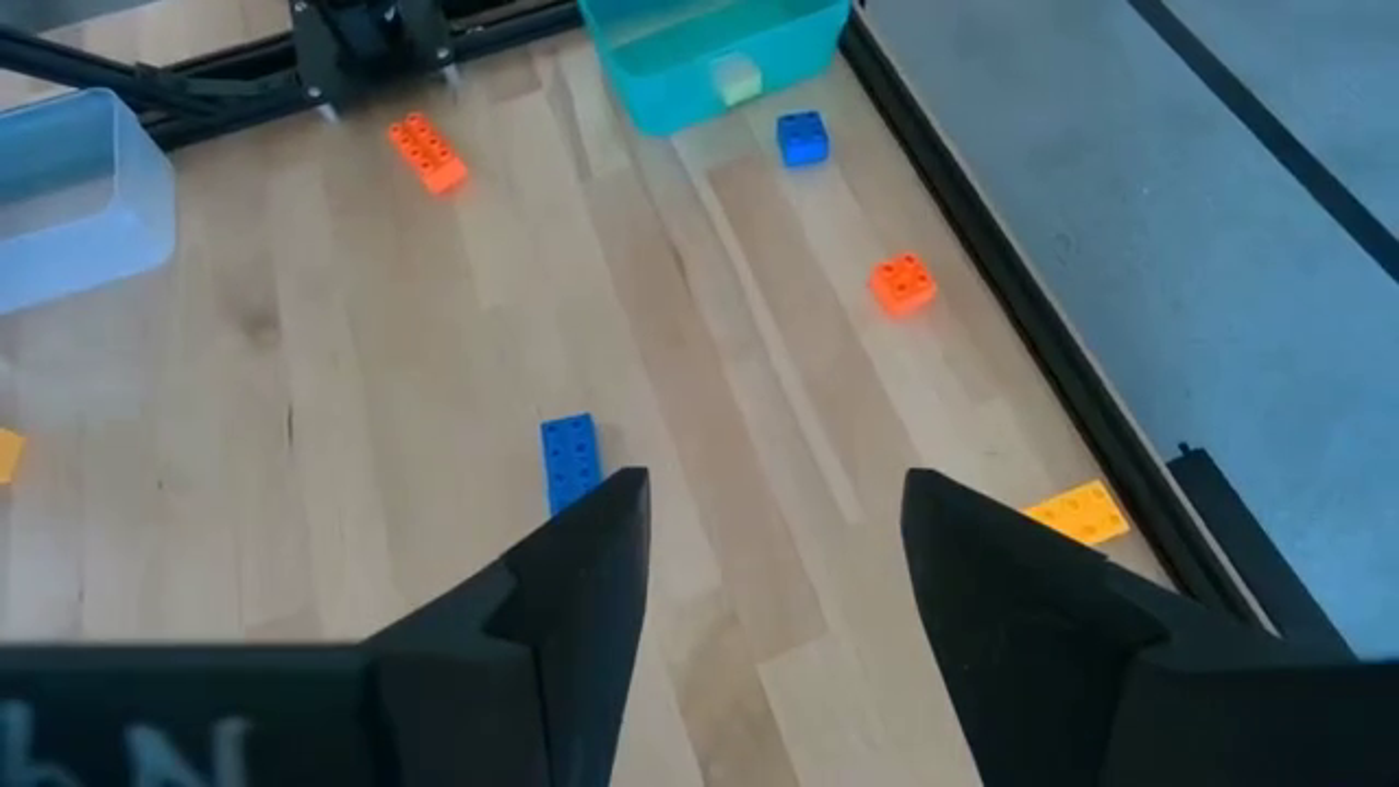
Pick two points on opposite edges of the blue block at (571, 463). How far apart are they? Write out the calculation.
Physical size: about 3.3 cm
Endpoints: (544, 467), (598, 460)
Size in the image = sqrt((598 - 544)^2 + (467 - 460)^2) = 54 px
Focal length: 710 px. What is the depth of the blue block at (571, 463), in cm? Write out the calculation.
Distance = focal length * physical size / size in the image = 710 * 3.3 / 54 = 43.4 cm
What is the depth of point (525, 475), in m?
0.456
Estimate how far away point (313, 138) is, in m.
0.580
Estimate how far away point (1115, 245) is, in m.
1.481
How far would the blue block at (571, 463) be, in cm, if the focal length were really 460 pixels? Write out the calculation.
Distance = focal length * physical size / size in the image = 460 * 3.3 / 54 = 28.1 cm
